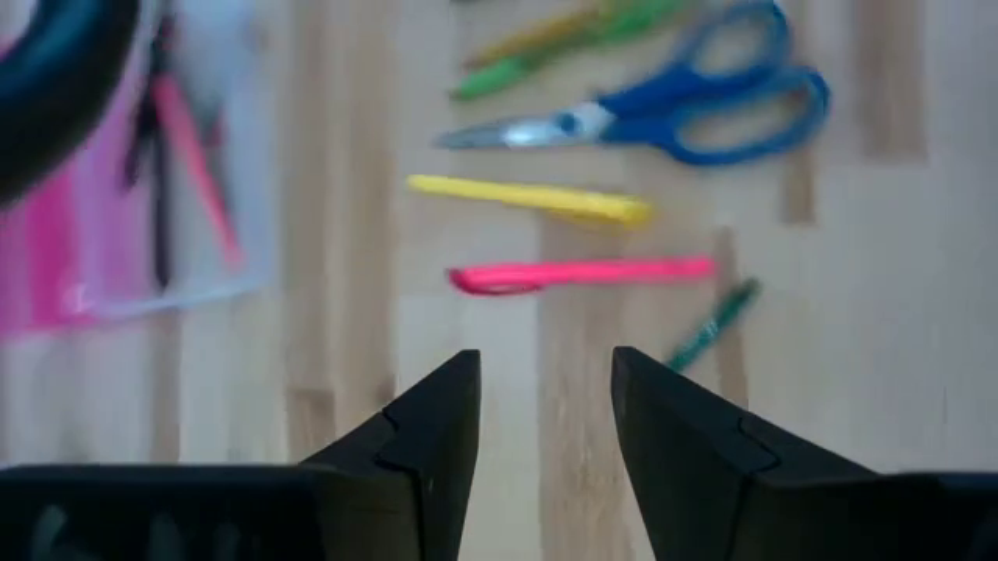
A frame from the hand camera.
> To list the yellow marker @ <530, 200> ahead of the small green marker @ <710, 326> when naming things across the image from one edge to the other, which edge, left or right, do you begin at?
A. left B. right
A
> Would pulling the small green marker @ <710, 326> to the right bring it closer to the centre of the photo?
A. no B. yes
A
